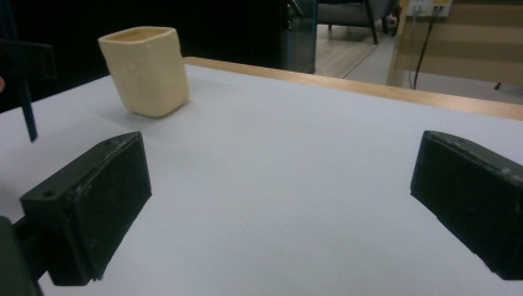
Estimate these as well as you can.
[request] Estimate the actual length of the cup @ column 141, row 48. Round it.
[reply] 14 centimetres.
